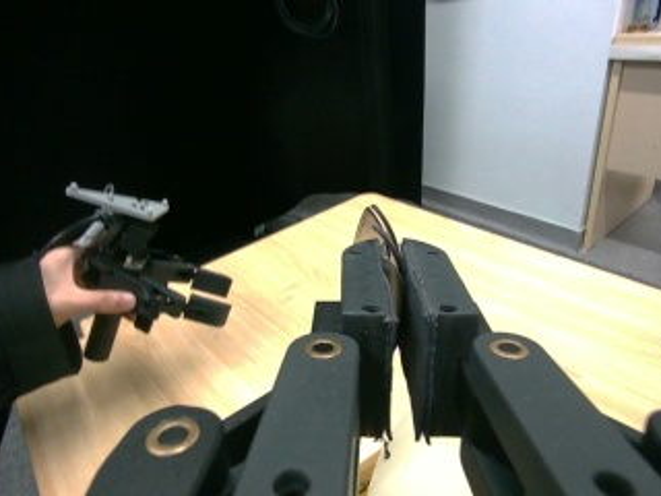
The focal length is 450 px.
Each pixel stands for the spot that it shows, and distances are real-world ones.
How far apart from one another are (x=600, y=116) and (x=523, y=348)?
1.625m

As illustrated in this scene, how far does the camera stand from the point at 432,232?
2.236 feet

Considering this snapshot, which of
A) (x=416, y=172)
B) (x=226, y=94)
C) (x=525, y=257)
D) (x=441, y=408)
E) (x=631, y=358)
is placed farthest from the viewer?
(x=416, y=172)

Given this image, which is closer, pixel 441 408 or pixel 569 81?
pixel 441 408

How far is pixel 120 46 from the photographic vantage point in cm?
119.5

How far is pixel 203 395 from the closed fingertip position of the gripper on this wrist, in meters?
0.394

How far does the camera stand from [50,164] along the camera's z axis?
1178 millimetres

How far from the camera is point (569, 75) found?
1.413 meters

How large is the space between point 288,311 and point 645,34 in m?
1.360

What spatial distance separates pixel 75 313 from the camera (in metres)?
0.389

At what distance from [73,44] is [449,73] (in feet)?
4.228

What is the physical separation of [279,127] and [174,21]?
1.489 feet

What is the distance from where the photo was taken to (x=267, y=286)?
2.011 ft

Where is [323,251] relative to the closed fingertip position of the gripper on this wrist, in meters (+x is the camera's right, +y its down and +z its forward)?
(-0.024, -0.004, 0.563)

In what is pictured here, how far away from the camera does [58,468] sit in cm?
39.9

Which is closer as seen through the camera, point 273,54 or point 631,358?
point 631,358

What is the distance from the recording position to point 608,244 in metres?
1.594

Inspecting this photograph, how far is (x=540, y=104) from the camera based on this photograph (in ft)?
5.003

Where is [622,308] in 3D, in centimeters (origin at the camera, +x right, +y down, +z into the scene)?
(32.1, 6.7, 47.4)

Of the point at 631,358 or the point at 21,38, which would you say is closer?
the point at 631,358

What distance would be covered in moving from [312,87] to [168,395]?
1354mm

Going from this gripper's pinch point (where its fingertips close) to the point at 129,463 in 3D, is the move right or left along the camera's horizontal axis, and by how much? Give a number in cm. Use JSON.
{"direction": "left", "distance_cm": 3.7}

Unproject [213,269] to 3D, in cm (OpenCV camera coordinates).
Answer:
(-17.2, 3.2, 67.2)

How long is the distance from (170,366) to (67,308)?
146mm

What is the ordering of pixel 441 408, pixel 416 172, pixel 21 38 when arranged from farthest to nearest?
pixel 416 172, pixel 21 38, pixel 441 408

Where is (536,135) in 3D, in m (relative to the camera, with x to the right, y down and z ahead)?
(0.744, -0.407, 1.584)

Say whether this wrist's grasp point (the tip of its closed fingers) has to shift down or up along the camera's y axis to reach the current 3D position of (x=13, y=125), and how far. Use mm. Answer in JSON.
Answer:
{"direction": "up", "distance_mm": 303}
